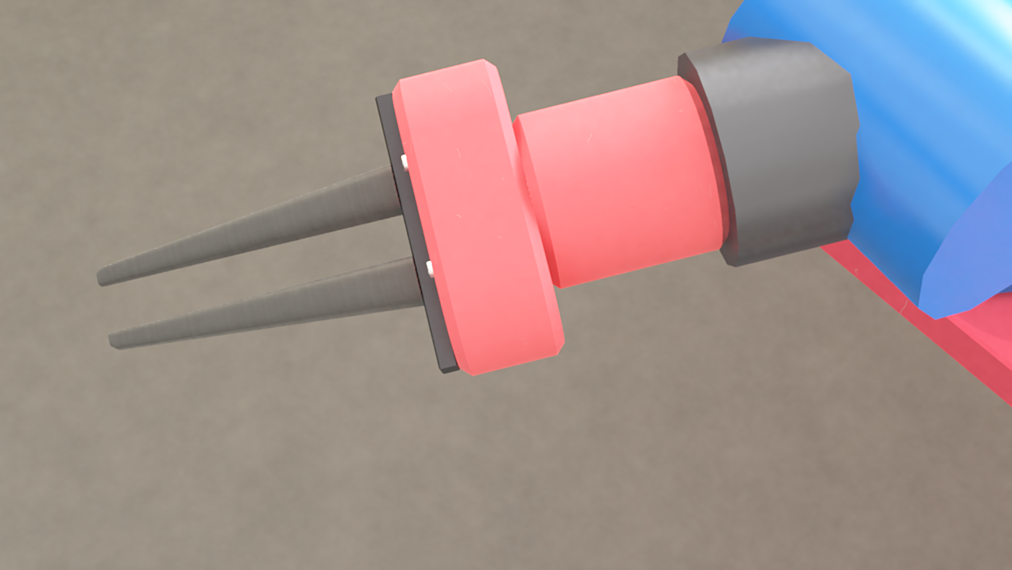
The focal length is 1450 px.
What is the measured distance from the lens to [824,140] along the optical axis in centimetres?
42.5

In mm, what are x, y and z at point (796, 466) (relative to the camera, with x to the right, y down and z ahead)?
(334, 209, 1676)

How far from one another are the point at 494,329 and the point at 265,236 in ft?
0.266

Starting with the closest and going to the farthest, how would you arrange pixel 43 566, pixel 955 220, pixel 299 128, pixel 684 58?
pixel 955 220, pixel 684 58, pixel 43 566, pixel 299 128

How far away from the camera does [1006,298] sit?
803 millimetres

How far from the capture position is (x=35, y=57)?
6.728 feet

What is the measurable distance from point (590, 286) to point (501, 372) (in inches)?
6.67

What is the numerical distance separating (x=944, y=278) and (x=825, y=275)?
1430 mm

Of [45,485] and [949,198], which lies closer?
[949,198]

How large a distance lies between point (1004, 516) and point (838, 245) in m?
0.924

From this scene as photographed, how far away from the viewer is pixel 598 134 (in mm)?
435

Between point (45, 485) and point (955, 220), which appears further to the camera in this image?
point (45, 485)

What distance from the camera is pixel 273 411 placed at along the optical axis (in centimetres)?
171.2

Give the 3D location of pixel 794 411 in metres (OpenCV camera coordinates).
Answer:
(0.341, 0.150, 1.719)

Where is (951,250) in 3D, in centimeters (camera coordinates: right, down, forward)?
(12.9, -1.0, 42.0)

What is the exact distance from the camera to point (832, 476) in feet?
5.473

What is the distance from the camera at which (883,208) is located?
425 mm

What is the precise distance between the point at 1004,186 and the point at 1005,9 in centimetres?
5.5

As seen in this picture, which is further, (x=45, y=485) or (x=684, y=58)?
(x=45, y=485)

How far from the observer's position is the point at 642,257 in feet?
1.464

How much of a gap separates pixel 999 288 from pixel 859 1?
0.357 ft

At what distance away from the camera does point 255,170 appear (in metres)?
1.931

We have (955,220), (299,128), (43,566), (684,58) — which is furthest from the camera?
(299,128)
